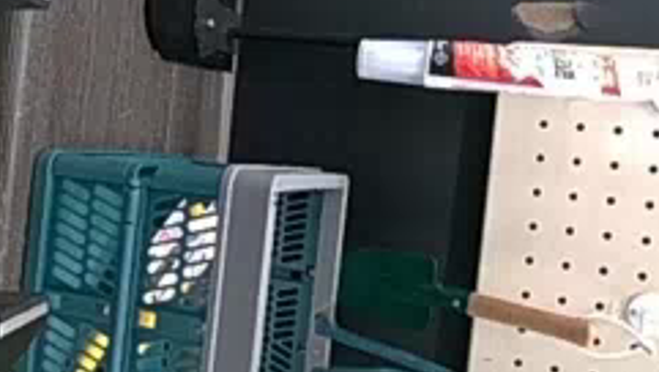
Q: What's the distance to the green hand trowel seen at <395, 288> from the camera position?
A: 49.0 cm
